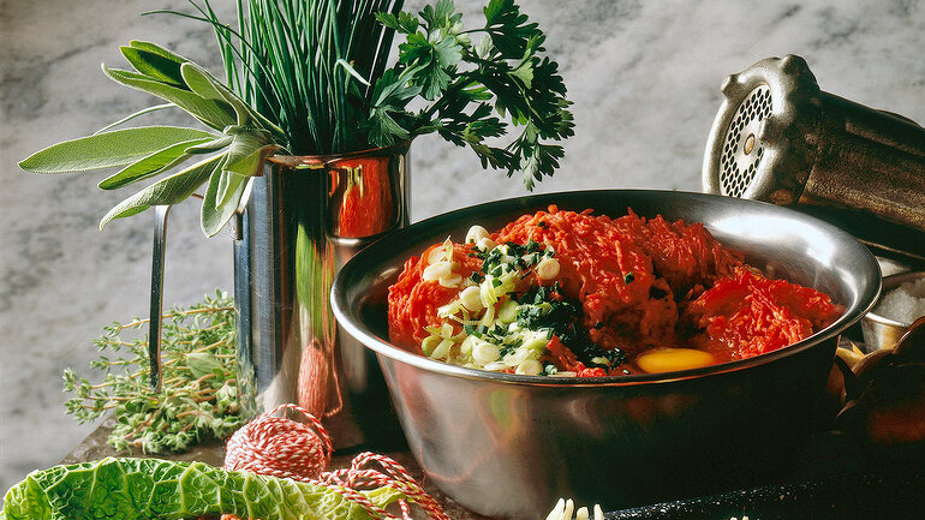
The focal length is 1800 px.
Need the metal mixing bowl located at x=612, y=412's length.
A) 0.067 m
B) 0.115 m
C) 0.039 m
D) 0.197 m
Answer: D) 0.197 m
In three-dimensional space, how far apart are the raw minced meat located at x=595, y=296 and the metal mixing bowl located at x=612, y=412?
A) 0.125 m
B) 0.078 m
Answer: B) 0.078 m
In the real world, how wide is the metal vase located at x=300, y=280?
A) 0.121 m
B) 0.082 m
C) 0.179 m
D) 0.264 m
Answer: B) 0.082 m
